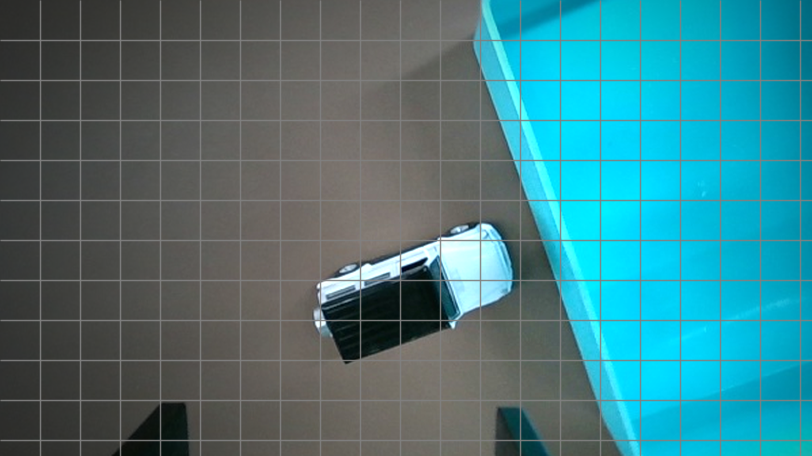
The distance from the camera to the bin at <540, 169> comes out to 0.25 m.
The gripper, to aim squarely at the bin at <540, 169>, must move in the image up.
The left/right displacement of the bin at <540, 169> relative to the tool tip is 0.09 m right.
